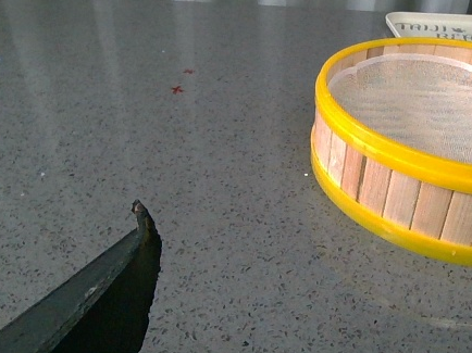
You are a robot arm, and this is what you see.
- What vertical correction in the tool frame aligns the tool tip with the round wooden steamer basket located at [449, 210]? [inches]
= down by 3.3
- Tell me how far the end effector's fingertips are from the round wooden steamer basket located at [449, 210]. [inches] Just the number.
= 6.3
